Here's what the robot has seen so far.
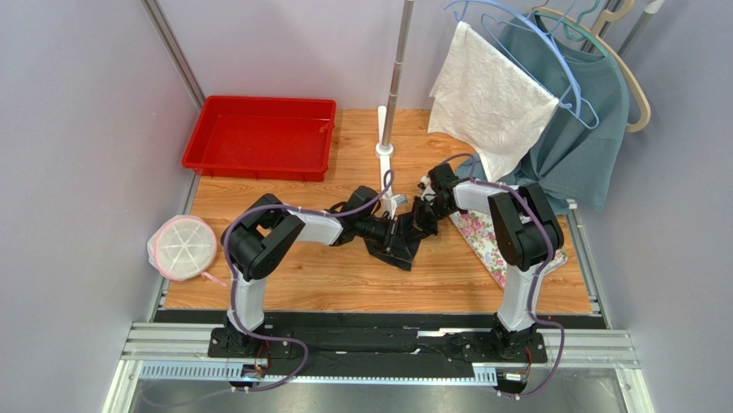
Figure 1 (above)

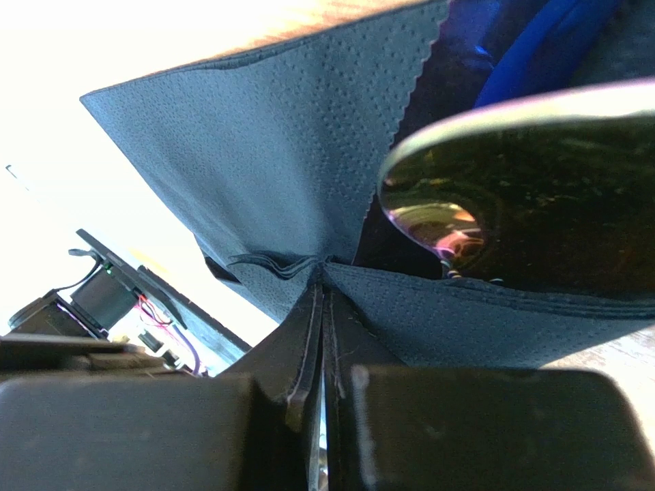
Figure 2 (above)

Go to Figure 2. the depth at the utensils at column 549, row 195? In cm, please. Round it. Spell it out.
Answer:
seven centimetres
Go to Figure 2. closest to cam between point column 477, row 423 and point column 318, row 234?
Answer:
point column 477, row 423
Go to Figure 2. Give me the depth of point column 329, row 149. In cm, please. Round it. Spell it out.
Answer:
ten centimetres
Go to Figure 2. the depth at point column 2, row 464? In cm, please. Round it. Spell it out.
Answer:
three centimetres
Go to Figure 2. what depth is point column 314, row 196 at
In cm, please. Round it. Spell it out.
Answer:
twelve centimetres
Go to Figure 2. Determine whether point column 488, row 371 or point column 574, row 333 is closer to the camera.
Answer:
point column 488, row 371
